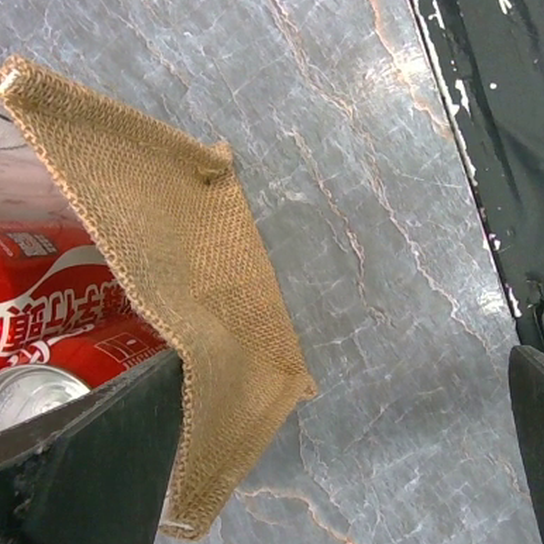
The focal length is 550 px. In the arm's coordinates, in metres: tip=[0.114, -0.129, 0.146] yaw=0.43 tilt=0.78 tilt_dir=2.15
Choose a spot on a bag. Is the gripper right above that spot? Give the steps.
Bag: pixel (157, 196)
Going straight down, the gripper lands at: (388, 294)
Gap right in the image ≈ -0.083 m
Gap up in the image ≈ 0.048 m
Image right, in the arm's axes = (cos(yaw), sin(yaw)) = (cos(0.43), sin(0.43)) = (0.909, 0.417)
Image up, in the arm's axes = (-sin(yaw), cos(yaw)) = (-0.417, 0.909)
Move = gap right × image right + gap up × image up = -0.083 × (0.909, 0.417) + 0.048 × (-0.417, 0.909) = (-0.095, 0.009) m
Target = tip + move = (0.114, -0.129) + (-0.095, 0.009) = (0.019, -0.120) m
Distance to move = √((-0.095)² + 0.009²) = 0.095 m
Lined up (within 0.02 m)? 0.095 ≥ 0.02, so no
